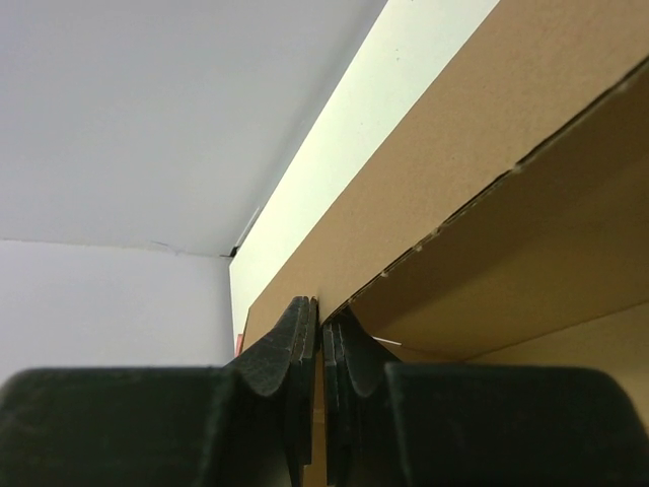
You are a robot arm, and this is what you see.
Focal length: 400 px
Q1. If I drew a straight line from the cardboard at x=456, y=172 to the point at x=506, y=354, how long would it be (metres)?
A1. Approx. 0.212 m

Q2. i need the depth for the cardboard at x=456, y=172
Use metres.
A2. Approx. 0.099 m

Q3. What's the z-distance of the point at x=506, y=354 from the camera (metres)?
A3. Approx. 0.267 m

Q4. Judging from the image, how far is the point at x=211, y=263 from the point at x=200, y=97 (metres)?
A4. Approx. 0.490 m

